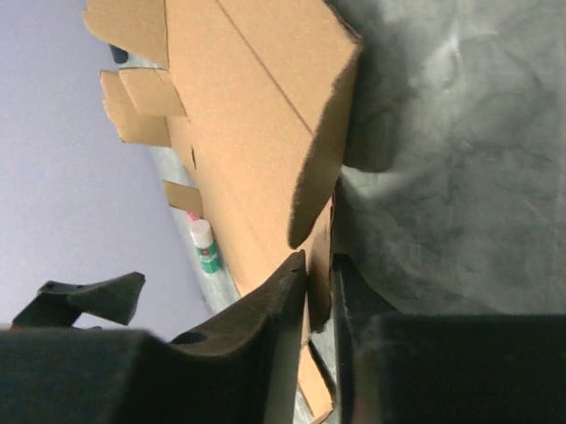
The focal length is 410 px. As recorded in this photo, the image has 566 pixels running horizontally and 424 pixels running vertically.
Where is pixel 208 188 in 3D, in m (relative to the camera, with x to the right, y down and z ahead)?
(-0.062, -0.020, 0.357)

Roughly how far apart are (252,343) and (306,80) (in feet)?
0.285

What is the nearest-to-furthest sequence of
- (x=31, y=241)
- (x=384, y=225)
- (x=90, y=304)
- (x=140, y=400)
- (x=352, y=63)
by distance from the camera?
1. (x=140, y=400)
2. (x=352, y=63)
3. (x=384, y=225)
4. (x=90, y=304)
5. (x=31, y=241)

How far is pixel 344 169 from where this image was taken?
0.131 meters

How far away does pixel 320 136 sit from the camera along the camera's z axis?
110 millimetres

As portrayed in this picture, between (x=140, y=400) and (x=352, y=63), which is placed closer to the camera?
(x=140, y=400)

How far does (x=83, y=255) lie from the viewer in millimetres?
827

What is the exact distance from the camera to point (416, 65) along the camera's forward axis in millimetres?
84

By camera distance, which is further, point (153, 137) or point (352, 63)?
point (153, 137)

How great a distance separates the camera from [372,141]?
11.0 cm

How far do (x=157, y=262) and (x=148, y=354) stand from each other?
87.7 centimetres

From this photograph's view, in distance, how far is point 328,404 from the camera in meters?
0.238

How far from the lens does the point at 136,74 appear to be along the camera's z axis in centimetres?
31.8

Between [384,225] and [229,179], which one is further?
[229,179]

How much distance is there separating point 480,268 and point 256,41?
0.114 m

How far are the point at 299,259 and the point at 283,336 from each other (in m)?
0.044

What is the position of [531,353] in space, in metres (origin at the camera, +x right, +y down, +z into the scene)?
(0.019, 0.011, 0.030)

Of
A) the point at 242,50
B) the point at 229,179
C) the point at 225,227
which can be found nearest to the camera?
the point at 242,50

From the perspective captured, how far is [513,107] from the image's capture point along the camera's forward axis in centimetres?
6.6

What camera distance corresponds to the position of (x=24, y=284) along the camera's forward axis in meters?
0.798

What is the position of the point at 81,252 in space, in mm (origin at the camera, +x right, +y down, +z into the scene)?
(-377, 76, 824)

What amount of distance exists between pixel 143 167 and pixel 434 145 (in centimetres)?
82.0

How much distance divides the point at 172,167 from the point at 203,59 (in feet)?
1.169
